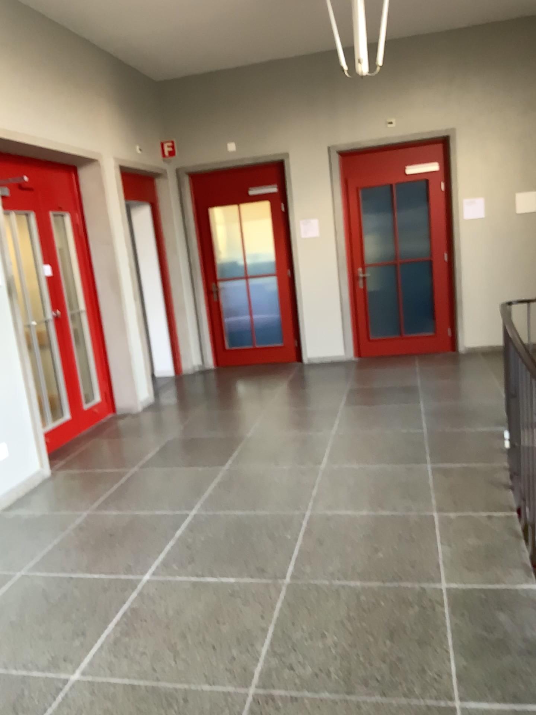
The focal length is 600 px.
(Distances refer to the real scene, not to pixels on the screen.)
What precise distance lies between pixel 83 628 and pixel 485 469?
8.12ft

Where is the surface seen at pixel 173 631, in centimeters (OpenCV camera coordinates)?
(-39, 113, 246)

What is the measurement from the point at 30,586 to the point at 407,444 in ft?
8.48

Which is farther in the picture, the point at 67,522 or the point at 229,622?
the point at 67,522

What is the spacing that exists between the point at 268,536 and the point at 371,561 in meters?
0.59

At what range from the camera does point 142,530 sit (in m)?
3.37

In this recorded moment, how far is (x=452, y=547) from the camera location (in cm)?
288

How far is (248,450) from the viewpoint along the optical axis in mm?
4449

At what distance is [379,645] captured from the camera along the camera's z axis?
225 centimetres

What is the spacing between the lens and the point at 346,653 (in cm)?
222

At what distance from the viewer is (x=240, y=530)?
3248 millimetres

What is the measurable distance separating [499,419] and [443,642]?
265 centimetres

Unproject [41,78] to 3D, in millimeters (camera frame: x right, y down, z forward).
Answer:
(-1719, -2096, 4535)

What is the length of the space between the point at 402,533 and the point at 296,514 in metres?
0.62

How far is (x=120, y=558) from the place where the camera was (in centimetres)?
309

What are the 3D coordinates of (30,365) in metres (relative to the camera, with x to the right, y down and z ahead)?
(-1.76, 0.08, 4.43)

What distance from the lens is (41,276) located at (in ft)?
16.1

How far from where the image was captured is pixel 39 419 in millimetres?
4371

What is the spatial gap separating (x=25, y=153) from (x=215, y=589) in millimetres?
3597
